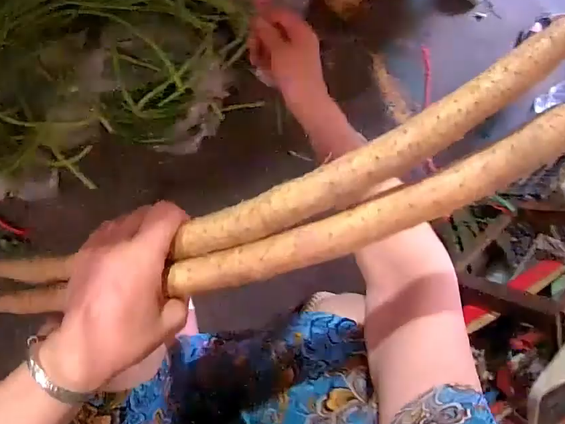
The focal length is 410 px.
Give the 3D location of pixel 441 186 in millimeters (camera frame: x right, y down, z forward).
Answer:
(93, -11, 225)

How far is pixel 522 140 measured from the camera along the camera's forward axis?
21.2 cm

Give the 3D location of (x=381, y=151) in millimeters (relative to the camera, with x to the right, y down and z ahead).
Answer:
(55, -31, 220)

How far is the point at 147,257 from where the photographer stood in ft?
0.804

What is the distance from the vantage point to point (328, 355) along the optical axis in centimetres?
39.2

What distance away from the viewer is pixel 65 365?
0.766 ft

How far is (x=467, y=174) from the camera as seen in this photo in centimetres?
22.2

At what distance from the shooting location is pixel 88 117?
0.607m

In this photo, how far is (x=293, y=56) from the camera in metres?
0.450

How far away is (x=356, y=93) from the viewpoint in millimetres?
879

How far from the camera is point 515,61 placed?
19.3 cm
